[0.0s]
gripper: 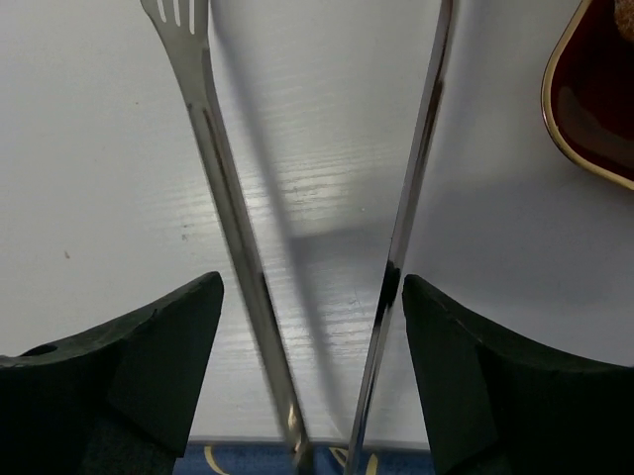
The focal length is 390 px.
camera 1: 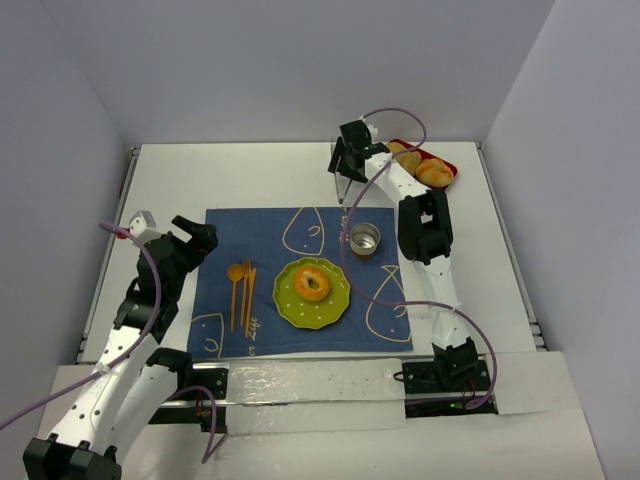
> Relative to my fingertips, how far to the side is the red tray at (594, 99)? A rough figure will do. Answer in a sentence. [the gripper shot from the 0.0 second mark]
It's 4 inches right.
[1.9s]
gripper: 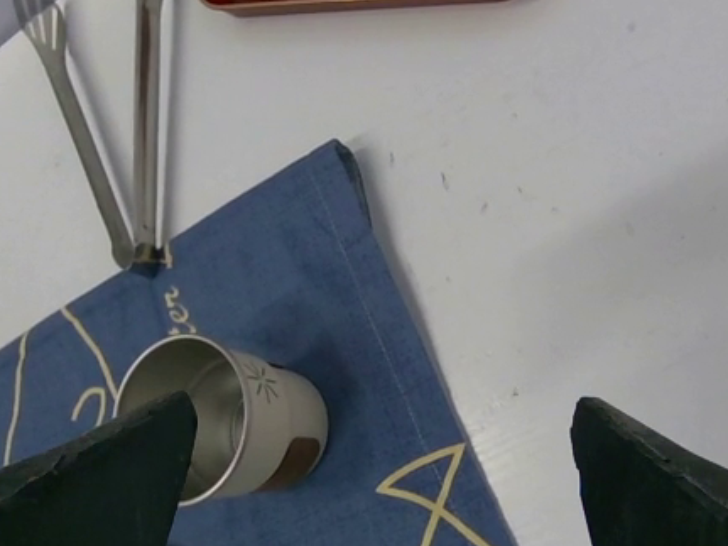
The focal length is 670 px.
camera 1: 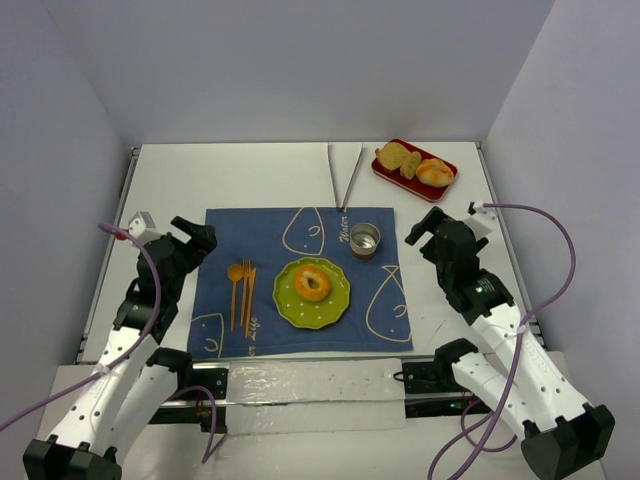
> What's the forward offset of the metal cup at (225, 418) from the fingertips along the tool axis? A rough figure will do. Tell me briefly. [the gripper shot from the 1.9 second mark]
Looks like 4 inches.
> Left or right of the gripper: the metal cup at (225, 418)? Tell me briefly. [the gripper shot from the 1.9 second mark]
Left, no doubt.
